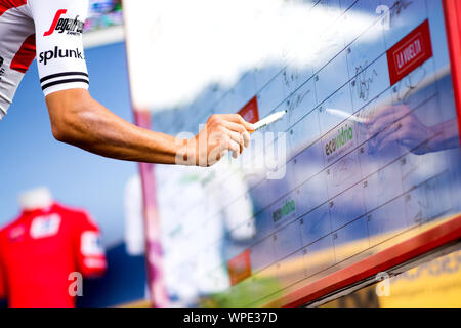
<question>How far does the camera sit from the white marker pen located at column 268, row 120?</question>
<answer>approx. 2.28 metres</answer>
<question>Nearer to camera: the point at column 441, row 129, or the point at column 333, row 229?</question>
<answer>the point at column 441, row 129</answer>
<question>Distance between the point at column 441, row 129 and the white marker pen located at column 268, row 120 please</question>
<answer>approx. 0.38 metres</answer>
